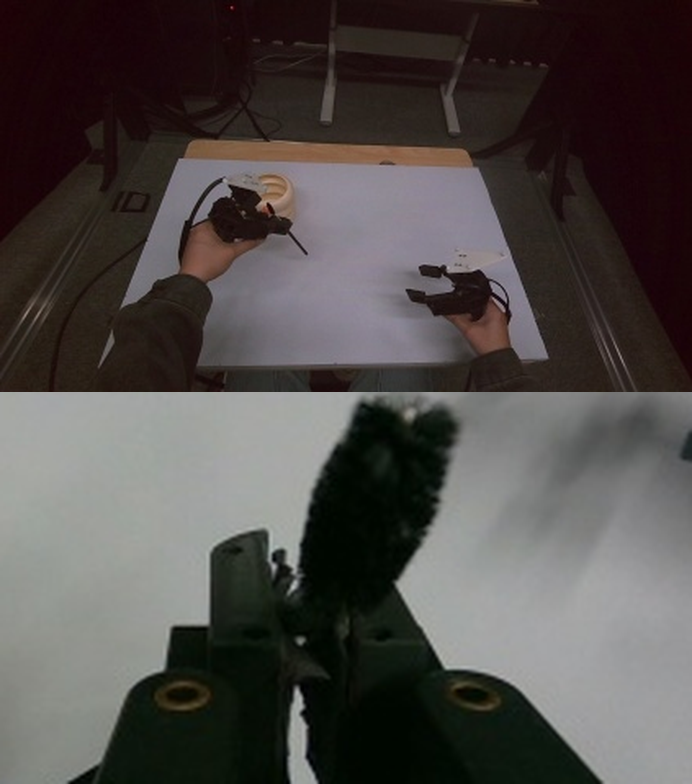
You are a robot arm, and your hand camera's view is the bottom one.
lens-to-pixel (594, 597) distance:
0.351 m
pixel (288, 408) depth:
0.338 m
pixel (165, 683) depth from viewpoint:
0.073 m
